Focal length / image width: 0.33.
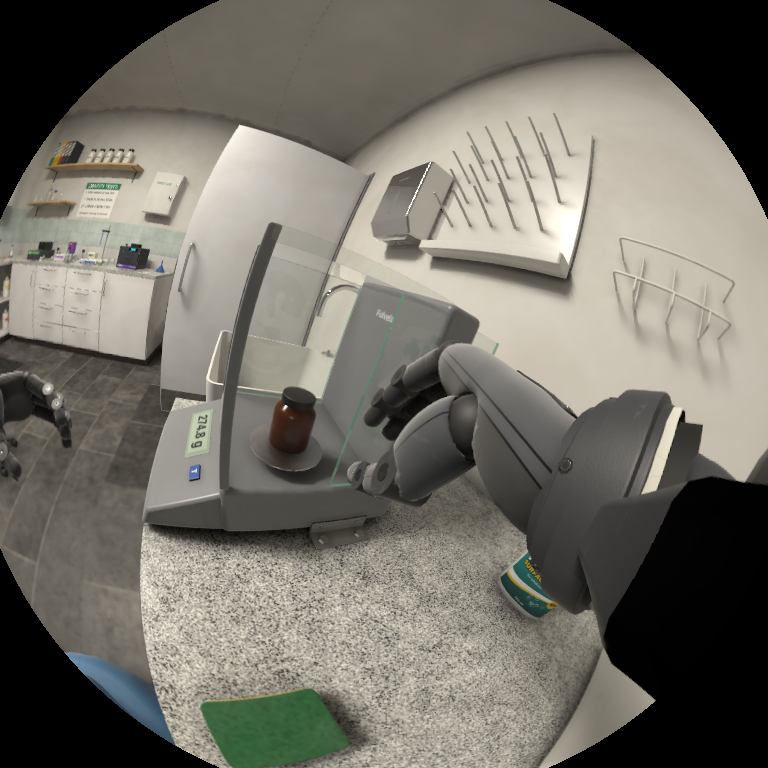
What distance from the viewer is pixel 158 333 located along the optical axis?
1898 millimetres

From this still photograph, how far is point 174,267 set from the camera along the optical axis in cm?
183.5

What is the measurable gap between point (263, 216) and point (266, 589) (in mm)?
1773

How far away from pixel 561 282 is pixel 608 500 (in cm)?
60.8

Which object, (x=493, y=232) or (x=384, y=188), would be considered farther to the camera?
(x=384, y=188)

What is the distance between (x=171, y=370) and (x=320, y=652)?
189.0 centimetres

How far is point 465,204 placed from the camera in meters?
0.679

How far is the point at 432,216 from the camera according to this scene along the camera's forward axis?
2.586 ft

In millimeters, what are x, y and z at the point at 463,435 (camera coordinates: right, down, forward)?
(27, 17, 81)

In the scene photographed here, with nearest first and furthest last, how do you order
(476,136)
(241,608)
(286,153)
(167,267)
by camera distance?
(241,608) < (476,136) < (286,153) < (167,267)

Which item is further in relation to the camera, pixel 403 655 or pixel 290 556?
pixel 290 556

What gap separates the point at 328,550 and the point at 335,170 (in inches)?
77.77

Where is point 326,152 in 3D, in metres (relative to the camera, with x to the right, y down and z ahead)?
(-0.683, -2.752, 2.039)

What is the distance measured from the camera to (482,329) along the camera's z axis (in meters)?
0.619

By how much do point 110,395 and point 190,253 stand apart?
1310mm

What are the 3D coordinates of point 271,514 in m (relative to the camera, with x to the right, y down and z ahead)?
(-0.122, 0.141, 0.229)

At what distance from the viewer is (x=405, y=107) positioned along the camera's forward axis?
1.076 meters

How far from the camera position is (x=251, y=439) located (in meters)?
0.250

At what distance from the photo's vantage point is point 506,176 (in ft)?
1.740

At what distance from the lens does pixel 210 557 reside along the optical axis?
176mm

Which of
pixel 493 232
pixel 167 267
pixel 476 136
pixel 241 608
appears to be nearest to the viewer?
pixel 241 608

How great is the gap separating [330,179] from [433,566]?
198.4cm

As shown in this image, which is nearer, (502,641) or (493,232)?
(502,641)
